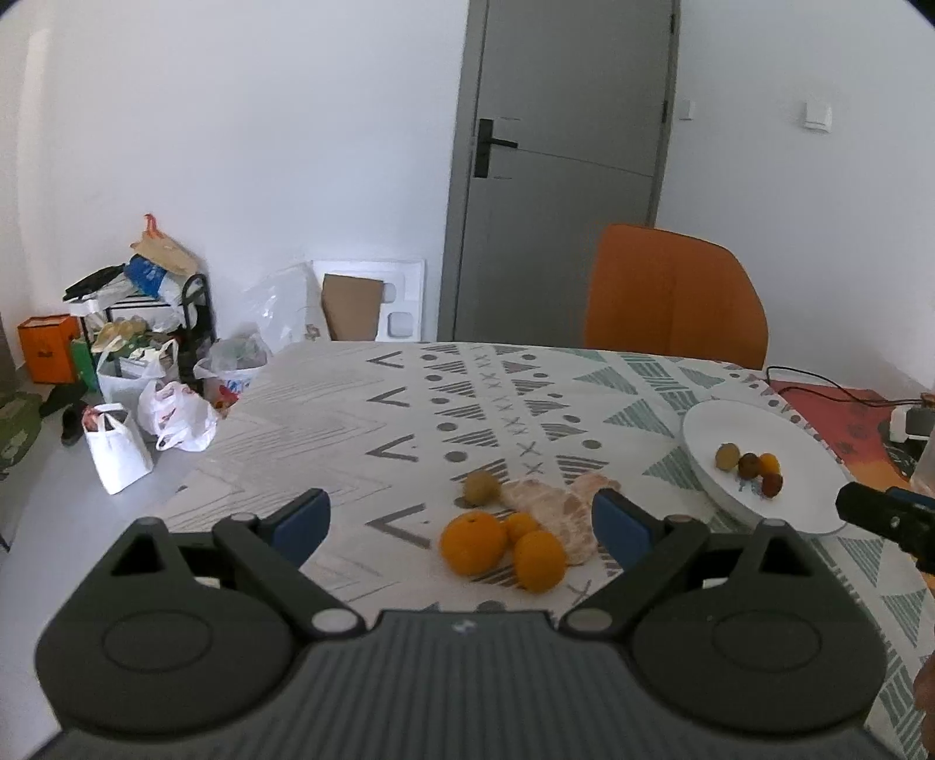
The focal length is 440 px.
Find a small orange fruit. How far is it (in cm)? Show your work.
Pixel: (472, 545)
Endpoints: (446, 561), (502, 524)
Apparent size = √((502 − 446)² + (561 − 524)²) = 67 px
Physical size ≈ 4.2 cm
Distance = focal length × physical size / apparent size = 440 × 4.2 / 67 = 27.6 cm
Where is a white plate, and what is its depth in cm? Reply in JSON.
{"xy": [813, 479], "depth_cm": 33.8}
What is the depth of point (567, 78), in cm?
132.7
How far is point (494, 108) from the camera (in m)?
1.375
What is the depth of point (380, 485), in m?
0.322
